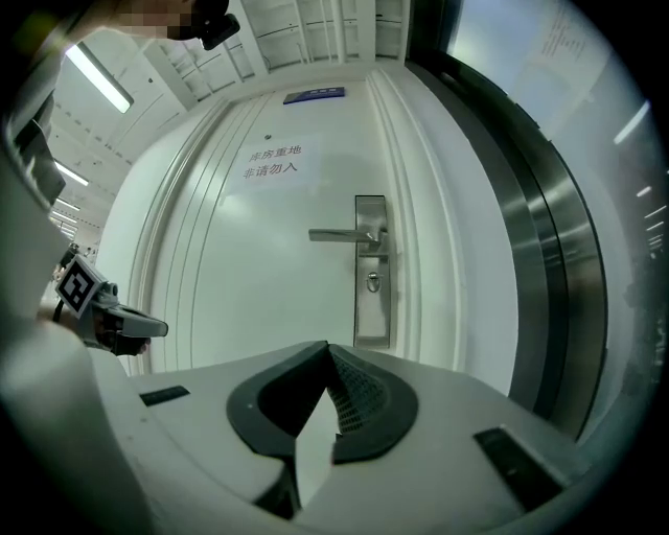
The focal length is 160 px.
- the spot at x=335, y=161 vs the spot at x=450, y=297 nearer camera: The spot at x=450, y=297.
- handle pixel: x=343, y=235
